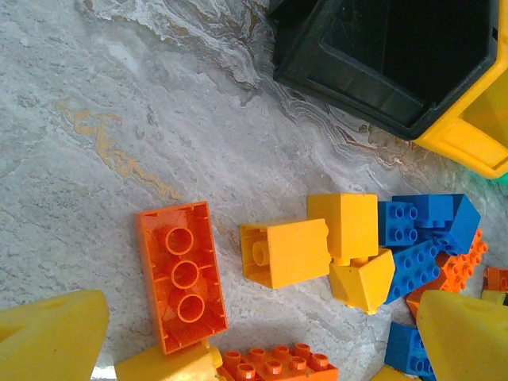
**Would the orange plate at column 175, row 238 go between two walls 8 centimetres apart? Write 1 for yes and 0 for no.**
1

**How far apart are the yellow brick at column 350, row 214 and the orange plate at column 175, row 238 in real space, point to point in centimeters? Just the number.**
10

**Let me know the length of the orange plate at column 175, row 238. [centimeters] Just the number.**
6

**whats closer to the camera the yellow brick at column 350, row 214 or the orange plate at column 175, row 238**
orange plate

